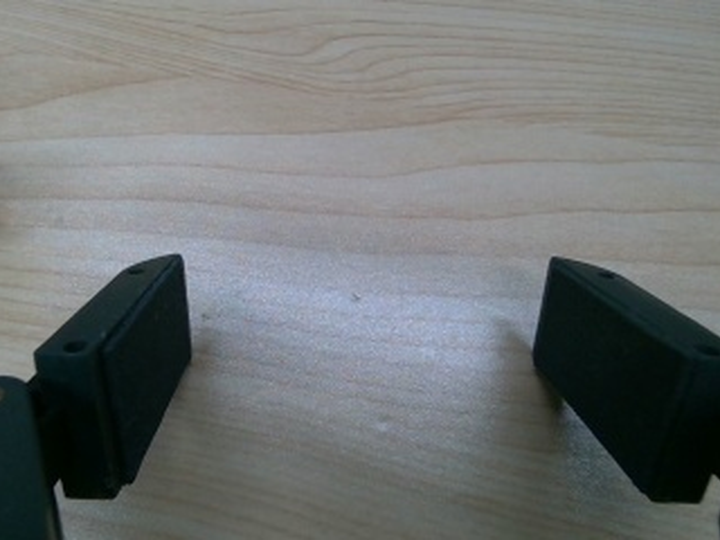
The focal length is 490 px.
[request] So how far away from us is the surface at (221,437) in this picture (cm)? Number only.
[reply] 9.3
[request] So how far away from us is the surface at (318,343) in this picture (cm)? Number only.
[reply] 10.4
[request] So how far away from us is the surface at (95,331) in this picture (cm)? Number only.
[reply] 5.8
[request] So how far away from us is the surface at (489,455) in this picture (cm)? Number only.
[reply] 9.6
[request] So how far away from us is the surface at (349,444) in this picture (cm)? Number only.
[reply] 9.5
